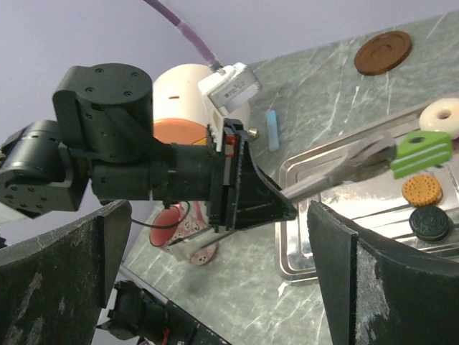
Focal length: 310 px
To push the green treat off the farther of the photo's left and right edges, which side of it do I poke, left or right? right
In an upside-down mirrored copy of this picture, flipped only top to bottom, which half holds the green treat: right or left? right
